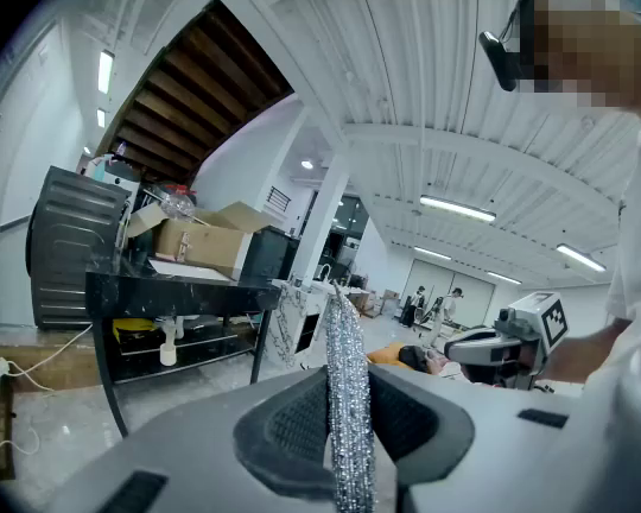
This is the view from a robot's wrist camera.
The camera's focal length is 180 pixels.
Query: Estimate the camera's range to point (508, 229). No need to be exact.
Result: 2.3 m
Query: How far does the camera sit from point (365, 298)? No need to be exact.
Result: 4.5 m
Query: Estimate depth: point (285, 266). No need to be exact.
Result: 2.4 m
